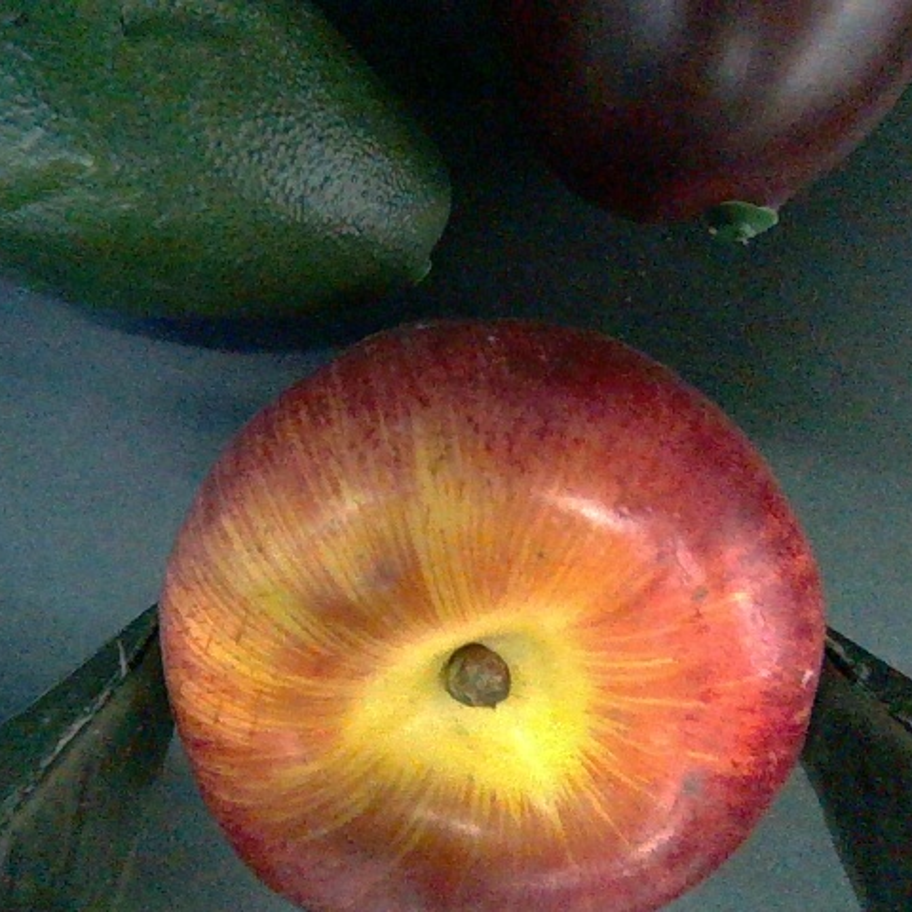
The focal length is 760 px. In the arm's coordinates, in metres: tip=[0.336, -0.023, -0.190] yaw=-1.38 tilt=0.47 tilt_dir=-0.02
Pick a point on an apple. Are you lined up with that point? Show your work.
Apple: at (483, 629)
Where the gripper would land: (476, 634)
Gap right in the image: about -0.005 m
Gap up in the image: about 0.008 m
Image right, in the arm's axes = (cos(yaw), sin(yaw)) = (cos(-1.38), sin(-1.38)) = (0.190, -0.982)
Image up, in the arm's axes = (-sin(yaw), cos(yaw)) = (0.982, 0.190)
Move = gap right * image right + gap up * image up = -0.005 * (0.190, -0.982) + 0.008 * (0.982, 0.190) = (0.007, 0.006) m
Target = tip + move = (0.336, -0.023) + (0.007, 0.006) = (0.343, -0.017) m
Distance to move = sqrt(0.007^2 + 0.006^2) = 0.009 m
Lined up (within 0.02 m)? 0.009 < 0.02, so yes
